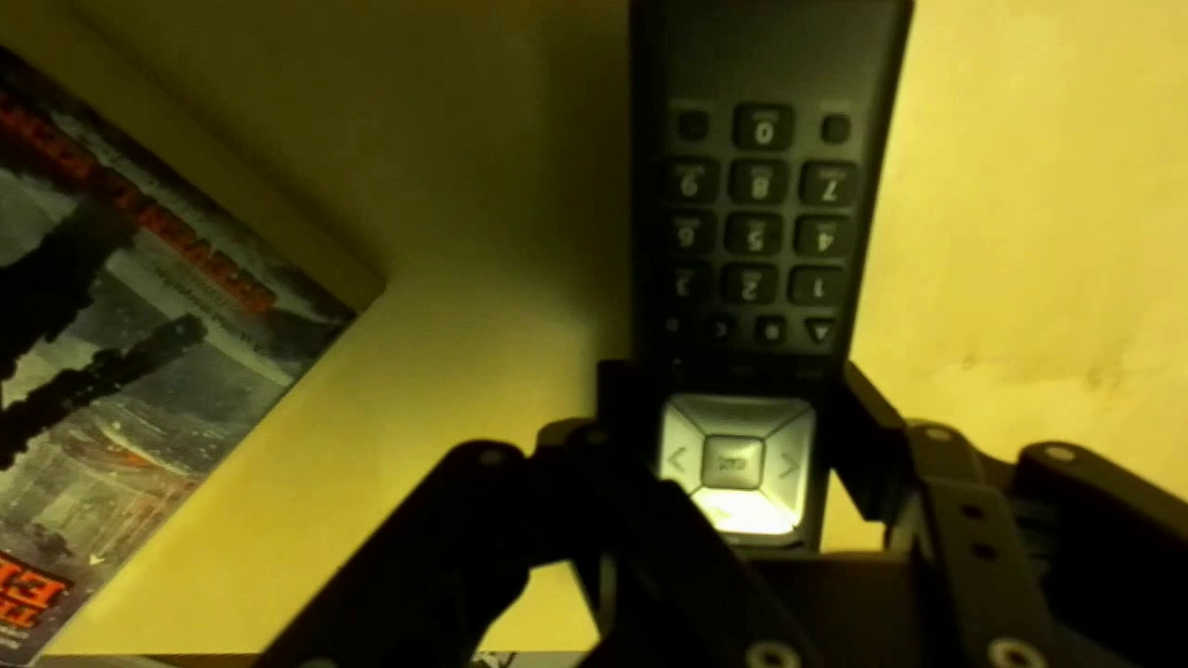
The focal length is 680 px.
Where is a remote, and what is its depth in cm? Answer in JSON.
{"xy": [761, 223], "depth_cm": 12.6}
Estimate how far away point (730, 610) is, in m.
0.07
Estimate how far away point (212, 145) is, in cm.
17.5
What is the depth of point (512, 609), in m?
0.24
